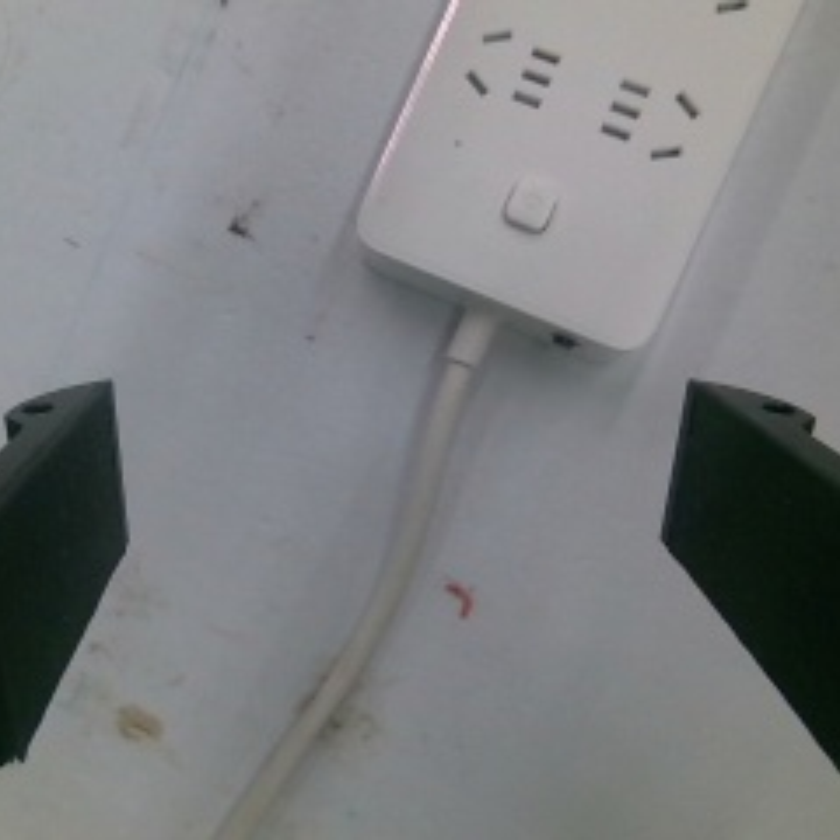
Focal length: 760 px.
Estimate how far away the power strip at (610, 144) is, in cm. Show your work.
Actual span ≈ 8.6 cm
Opposite edges: (424, 61), (714, 191)
Span in pixels = √((714 - 424)² + (191 - 61)²) = 318 px
Distance = focal length · actual span / span in pixels = 760 · 8.6 / 318 = 20.6 cm
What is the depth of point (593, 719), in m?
0.23
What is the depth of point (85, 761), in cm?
24.7
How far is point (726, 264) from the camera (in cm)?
22.5
